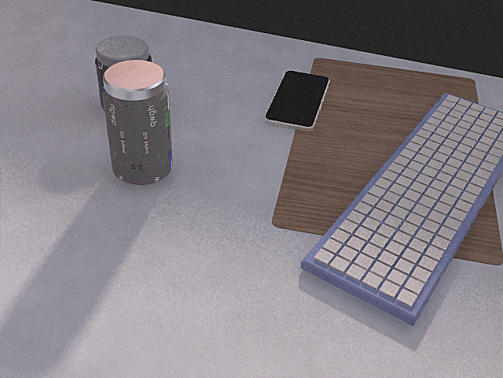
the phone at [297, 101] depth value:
89 centimeters
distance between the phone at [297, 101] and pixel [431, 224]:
30 centimeters
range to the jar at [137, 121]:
68 centimeters
